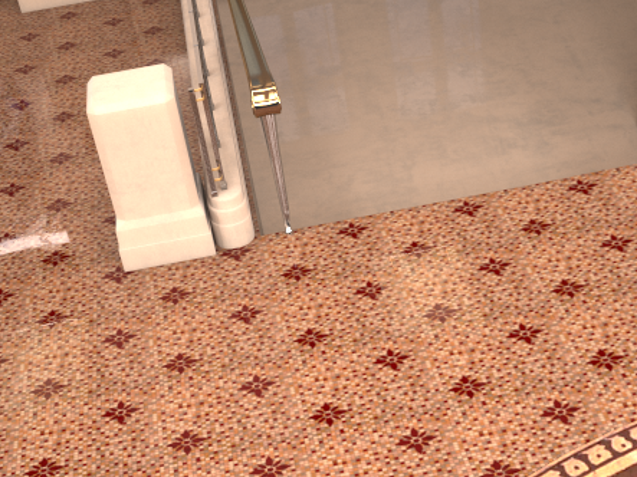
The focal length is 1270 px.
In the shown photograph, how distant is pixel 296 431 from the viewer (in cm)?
492

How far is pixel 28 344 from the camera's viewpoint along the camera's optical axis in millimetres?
5727

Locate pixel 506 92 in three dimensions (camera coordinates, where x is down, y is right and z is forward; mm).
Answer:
(-1555, 2044, 14064)

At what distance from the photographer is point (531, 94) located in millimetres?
13957

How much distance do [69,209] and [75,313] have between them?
39.9 inches

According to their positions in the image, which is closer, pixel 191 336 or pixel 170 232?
pixel 191 336

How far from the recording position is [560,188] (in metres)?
6.23

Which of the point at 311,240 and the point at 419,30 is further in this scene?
the point at 419,30

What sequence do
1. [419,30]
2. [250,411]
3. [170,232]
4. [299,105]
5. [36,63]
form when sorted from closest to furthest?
[250,411]
[170,232]
[36,63]
[299,105]
[419,30]

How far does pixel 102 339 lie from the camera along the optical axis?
18.6 feet

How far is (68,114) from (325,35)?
28.4ft

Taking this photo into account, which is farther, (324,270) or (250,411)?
(324,270)

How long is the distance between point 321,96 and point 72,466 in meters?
10.0

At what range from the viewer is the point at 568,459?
457 centimetres

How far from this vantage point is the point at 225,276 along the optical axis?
5974 millimetres

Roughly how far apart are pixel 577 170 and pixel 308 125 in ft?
10.2

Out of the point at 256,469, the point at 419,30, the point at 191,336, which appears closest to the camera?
the point at 256,469

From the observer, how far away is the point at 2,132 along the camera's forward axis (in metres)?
7.66

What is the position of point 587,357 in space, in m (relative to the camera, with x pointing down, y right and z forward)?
(0.47, 1.08, 5.06)

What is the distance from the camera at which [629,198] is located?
6.05m

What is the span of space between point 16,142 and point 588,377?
3940mm

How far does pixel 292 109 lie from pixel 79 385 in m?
9.30

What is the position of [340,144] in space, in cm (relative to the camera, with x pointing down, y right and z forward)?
(-96, 23, 1358)
